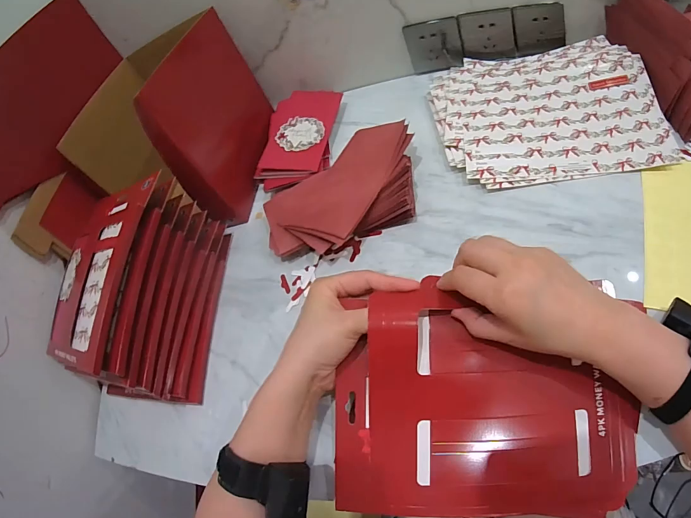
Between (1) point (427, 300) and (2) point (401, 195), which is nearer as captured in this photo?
(1) point (427, 300)

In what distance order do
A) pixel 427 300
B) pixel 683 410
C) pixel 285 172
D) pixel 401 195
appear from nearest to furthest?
pixel 683 410 → pixel 427 300 → pixel 401 195 → pixel 285 172

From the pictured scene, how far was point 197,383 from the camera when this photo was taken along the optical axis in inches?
16.56

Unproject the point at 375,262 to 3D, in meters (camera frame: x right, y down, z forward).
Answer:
(0.032, 0.003, 0.420)

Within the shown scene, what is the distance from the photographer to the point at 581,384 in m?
0.274

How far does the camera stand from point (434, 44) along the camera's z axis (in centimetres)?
53.2

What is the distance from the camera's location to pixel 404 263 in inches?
16.03

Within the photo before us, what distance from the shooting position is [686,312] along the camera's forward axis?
9.27 inches

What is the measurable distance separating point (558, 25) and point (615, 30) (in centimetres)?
9.5

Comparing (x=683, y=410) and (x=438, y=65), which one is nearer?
(x=683, y=410)

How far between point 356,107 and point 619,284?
0.464 m

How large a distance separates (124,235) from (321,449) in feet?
0.985

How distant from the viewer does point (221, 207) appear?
20.11 inches

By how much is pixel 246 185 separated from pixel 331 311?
0.304 m

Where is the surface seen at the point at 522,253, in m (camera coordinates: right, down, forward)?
(0.128, -0.004, 0.265)

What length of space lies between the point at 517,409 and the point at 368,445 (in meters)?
0.130

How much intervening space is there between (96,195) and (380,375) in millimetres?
479

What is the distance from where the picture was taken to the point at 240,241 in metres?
0.522

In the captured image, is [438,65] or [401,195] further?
[438,65]

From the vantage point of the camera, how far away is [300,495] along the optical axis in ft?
0.849

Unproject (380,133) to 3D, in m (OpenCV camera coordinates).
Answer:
(0.042, -0.158, 0.474)

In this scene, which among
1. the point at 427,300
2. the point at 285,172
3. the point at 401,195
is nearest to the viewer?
the point at 427,300

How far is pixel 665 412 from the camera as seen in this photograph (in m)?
0.199
